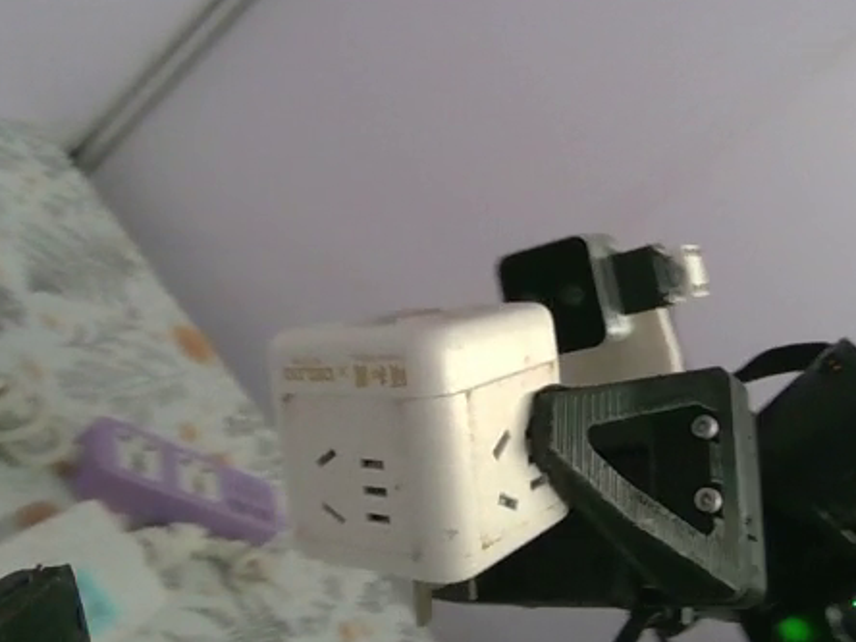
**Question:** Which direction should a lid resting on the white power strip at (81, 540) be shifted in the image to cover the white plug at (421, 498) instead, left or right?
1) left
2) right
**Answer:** 2

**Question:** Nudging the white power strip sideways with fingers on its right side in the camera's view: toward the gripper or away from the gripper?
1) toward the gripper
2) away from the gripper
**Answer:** 2

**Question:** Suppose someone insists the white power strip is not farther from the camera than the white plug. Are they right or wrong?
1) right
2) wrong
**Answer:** 2

